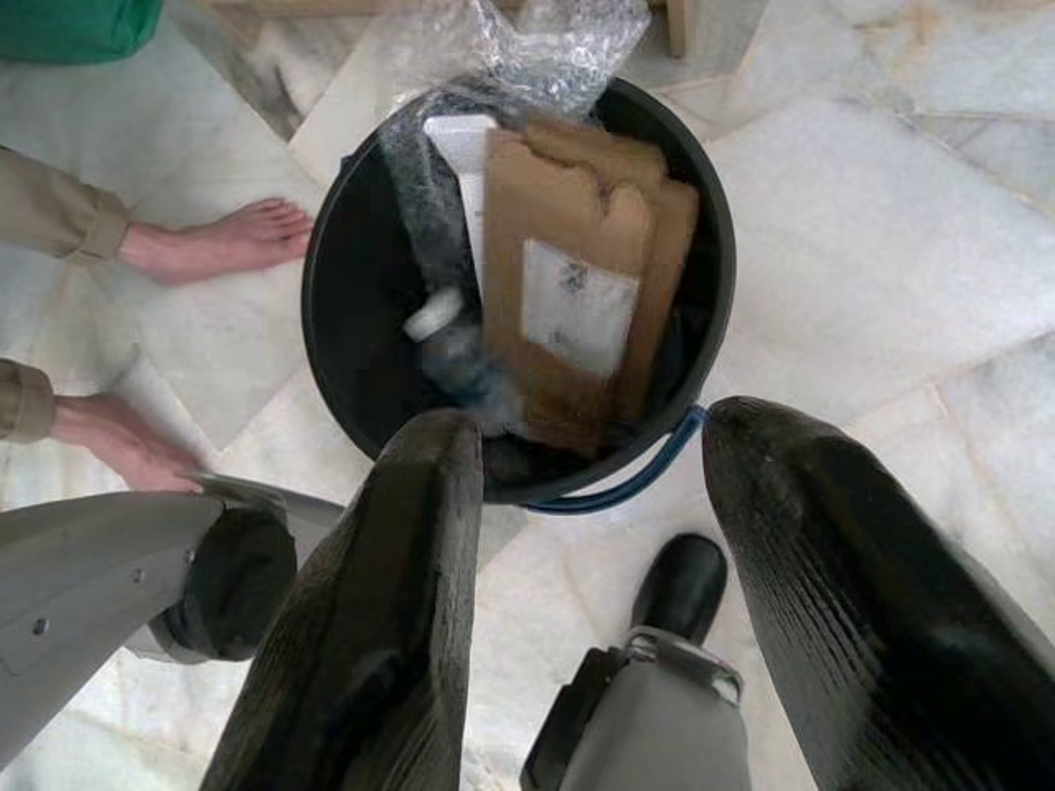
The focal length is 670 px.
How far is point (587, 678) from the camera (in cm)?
28.6
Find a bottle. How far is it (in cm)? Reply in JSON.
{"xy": [455, 361], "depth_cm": 59.5}
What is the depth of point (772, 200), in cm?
66.1
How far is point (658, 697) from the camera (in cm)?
27.4
